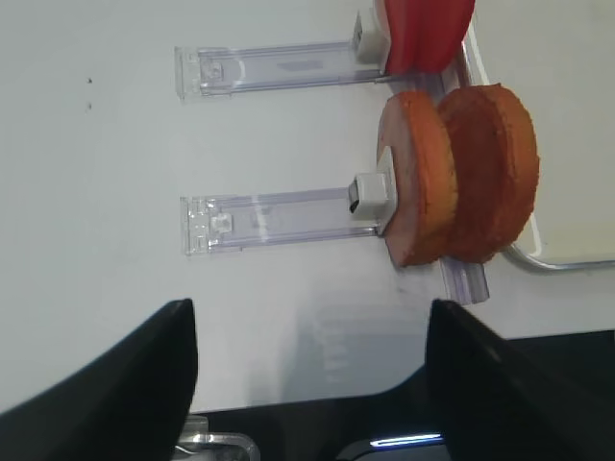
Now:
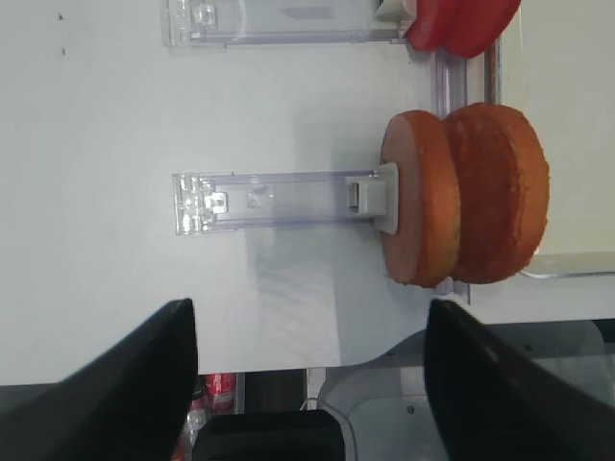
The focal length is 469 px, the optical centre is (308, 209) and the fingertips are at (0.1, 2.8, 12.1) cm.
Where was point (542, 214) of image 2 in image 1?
[532, 151]
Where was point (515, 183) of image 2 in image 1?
[500, 126]
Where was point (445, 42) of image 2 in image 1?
[418, 57]
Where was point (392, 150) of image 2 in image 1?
[385, 137]
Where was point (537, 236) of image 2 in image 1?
[533, 175]
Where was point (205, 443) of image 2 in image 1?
out of view
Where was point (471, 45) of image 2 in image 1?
[441, 53]
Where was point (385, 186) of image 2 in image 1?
[383, 177]
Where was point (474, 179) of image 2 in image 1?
[464, 148]
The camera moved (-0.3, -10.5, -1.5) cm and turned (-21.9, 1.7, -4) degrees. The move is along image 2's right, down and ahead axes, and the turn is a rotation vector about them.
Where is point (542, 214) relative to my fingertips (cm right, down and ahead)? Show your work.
Match in image 1: (532, 151)
Lens distortion: small
Without the rotation = (532, 151) rotated by (21.9, -1.7, 4) degrees = (552, -29)
Shift in y = -29 - 214 = -243 px
Pixels from centre = -29 - 209 = -238 px
Depth = (focal length · move down - pixels from centre · move ahead) / shift = (469 · (-10.5) - (-238) · (-1.5)) / (-243) = (-4924.5 - 357) / (-243) = -5281.5 / (-243) = 21.7 cm
Right of the camera = (x - centre x) · depth / focal length = (542 - 308) · 21.7 / 469 = 10.8 cm
Down from the camera = (y - centre y) · depth / focal length = (214 - 209) · 21.7 / 469 = 0.2 cm
From the fingertips = (right, down, depth) - fingertips = (10.8, 0.2, 21.7) - (0.1, 2.8, 12.1) = (10.7, -2.6, 9.6) cm
Between the fingers? no
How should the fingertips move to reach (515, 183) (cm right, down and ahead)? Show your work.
Match in image 1: (500, 126)
Lens distortion: small
Without the rotation = (500, 126) rotated by (21.9, -1.7, 4) degrees = (524, -64)
Shift in y = -64 - 183 = -247 px
Pixels from centre = -64 - 209 = -273 px
Depth = (focal length · move down - pixels from centre · move ahead) / shift = (469 · (-10.5) - (-273) · (-1.5)) / (-247) = (-4924.5 - 409.5) / (-247) = -5334 / (-247) = 21.6 cm
Right of the camera = (x - centre x) · depth / focal length = (515 - 308) · 21.6 / 469 = 9.5 cm
Down from the camera = (y - centre y) · depth / focal length = (183 - 209) · 21.6 / 469 = -1.2 cm
From the fingertips = (right, down, depth) - fingertips = (9.5, -1.2, 21.6) - (0.1, 2.8, 12.1) = (9.4, -4.0, 9.5) cm
Between the fingers? no
